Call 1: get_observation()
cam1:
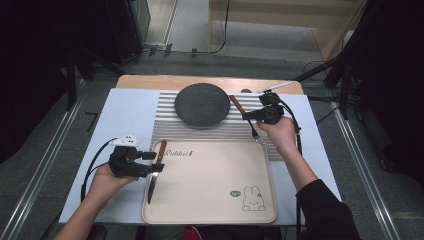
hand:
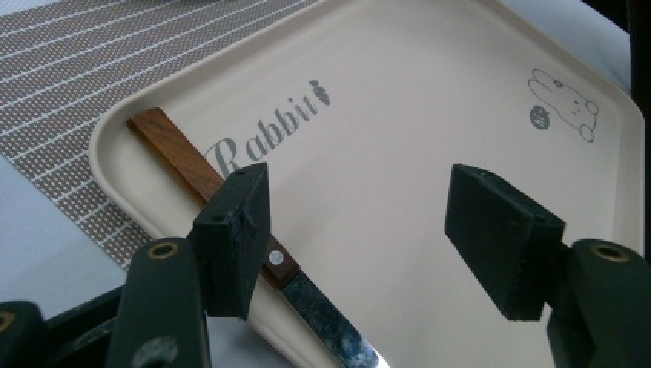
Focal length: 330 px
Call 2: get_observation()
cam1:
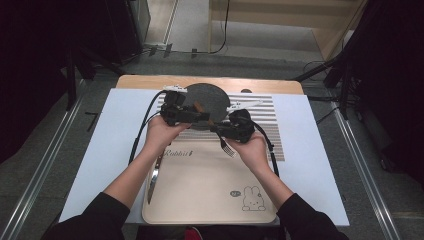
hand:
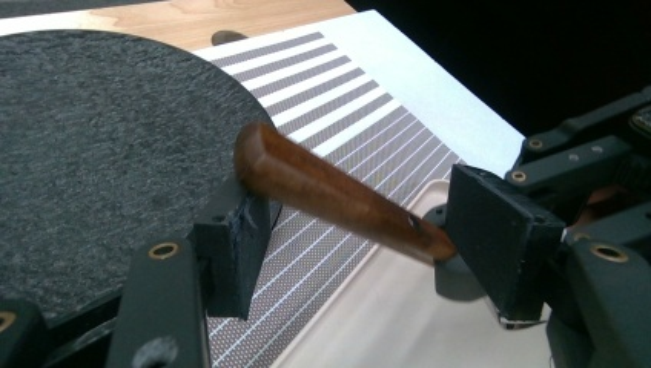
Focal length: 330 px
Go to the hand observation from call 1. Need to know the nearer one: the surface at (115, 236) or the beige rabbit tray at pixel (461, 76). The surface at (115, 236), I think.
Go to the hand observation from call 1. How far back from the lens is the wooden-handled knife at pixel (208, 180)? 14.1 cm.
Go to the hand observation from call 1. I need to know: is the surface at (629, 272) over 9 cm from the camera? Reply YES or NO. NO
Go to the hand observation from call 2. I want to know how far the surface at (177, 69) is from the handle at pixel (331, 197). Close to 21.6 cm.
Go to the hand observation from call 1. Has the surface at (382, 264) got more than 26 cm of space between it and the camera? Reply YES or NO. NO
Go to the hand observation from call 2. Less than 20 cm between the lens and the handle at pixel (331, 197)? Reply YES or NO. YES
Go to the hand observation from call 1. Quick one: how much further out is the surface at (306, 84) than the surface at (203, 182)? Approximately 6.3 cm.
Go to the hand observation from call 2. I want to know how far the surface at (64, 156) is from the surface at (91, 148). It's about 1.5 cm.
